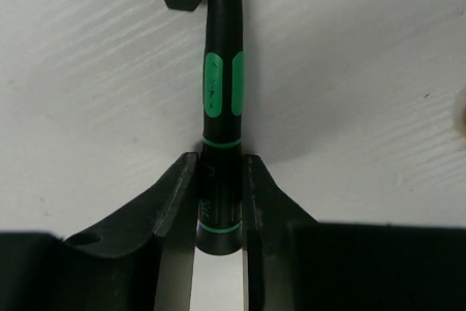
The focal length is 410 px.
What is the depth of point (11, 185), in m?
0.163
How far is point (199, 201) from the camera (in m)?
0.144
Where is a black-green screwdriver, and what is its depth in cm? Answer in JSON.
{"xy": [220, 187], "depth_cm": 13.7}
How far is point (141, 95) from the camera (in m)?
0.138
